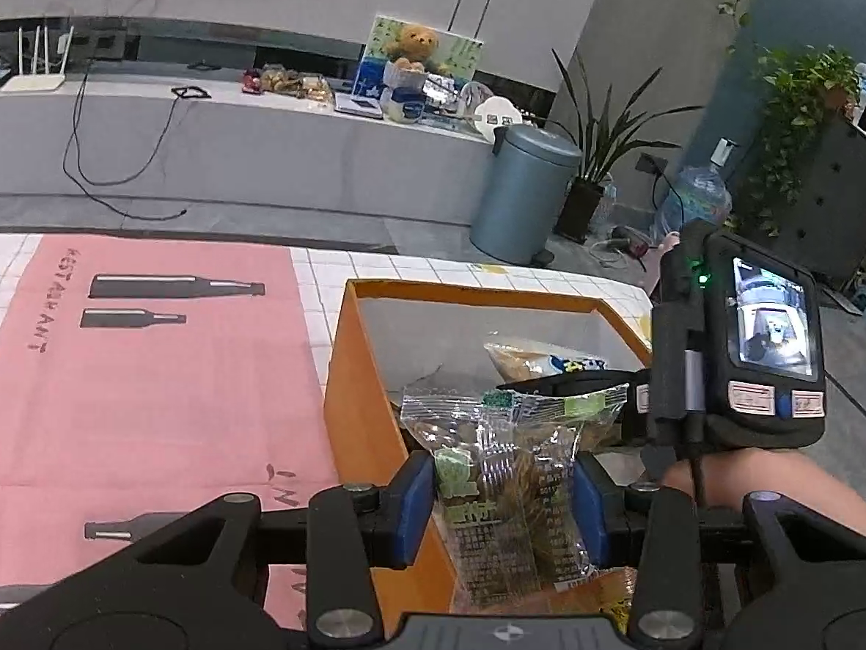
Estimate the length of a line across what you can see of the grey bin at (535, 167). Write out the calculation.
Real size ≈ 23.8 cm
Opposite edges: (487, 181), (560, 209)
Apparent size = sqrt((560 - 487)^2 + (209 - 181)^2) = 78 px
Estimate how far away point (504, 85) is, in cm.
180.3
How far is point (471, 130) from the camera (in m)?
1.657
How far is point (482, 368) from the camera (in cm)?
43.4
